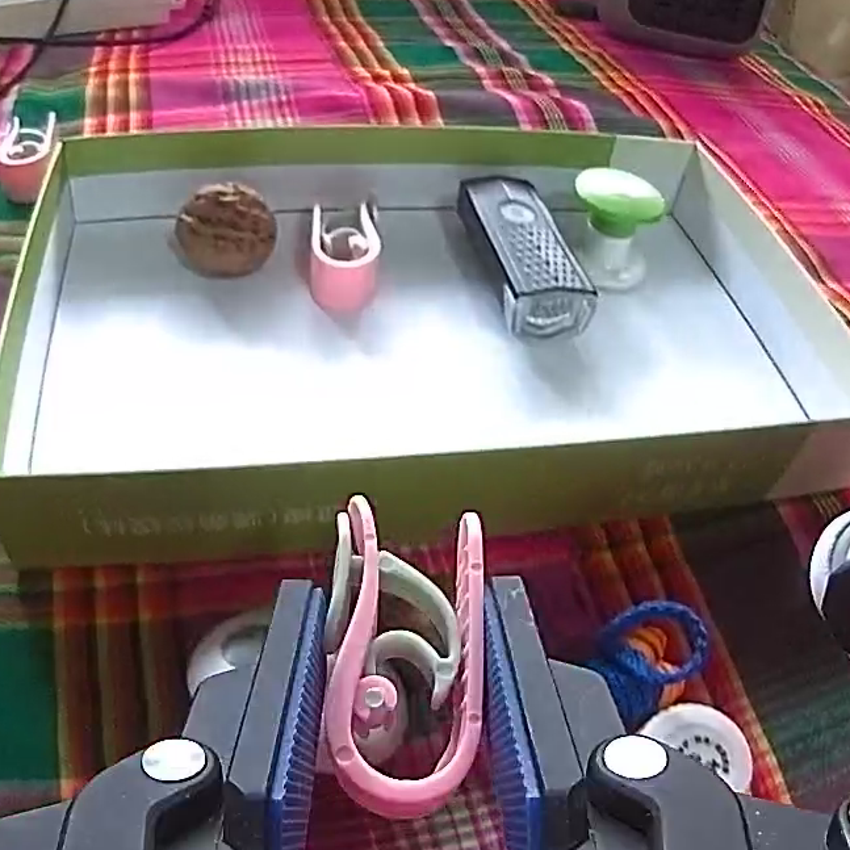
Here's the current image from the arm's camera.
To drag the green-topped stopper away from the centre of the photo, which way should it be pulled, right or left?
Right.
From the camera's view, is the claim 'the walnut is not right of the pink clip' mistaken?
No.
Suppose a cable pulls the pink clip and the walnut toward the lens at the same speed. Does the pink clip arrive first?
Yes.
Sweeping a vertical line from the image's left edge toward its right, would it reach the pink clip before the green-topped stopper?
Yes.
